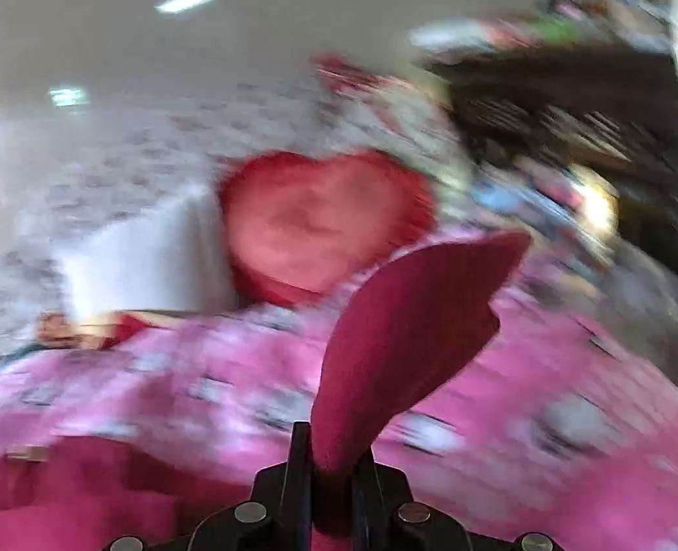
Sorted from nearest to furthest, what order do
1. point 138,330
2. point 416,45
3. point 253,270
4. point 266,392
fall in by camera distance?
point 266,392, point 138,330, point 253,270, point 416,45

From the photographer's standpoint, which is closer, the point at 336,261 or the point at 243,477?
the point at 243,477

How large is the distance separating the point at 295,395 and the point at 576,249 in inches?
15.68

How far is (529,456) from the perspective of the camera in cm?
22.4

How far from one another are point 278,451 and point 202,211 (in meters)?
0.598

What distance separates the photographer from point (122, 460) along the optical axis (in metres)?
0.284

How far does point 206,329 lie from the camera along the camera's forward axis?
1.683 ft

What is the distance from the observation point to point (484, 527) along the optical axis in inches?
7.66

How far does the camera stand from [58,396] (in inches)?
16.95

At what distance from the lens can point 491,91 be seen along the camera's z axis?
0.887m

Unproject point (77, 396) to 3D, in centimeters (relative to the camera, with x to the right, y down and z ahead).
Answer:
(-34.7, 14.9, 43.0)

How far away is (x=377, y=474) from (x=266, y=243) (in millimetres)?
697

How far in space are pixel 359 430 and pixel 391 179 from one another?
0.704 metres

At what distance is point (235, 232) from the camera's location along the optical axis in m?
0.800

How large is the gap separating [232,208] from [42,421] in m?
0.558

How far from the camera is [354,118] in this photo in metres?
0.862

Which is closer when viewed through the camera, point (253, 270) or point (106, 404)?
point (106, 404)

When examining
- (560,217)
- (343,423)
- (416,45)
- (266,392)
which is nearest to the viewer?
(343,423)

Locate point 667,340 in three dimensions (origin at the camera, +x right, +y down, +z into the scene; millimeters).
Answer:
(412, 62, 371)

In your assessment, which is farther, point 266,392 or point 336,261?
point 336,261

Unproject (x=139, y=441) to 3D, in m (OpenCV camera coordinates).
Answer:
(-0.186, 0.149, 0.315)

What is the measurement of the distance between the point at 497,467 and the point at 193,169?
2.672 ft

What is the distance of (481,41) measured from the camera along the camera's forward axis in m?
0.914
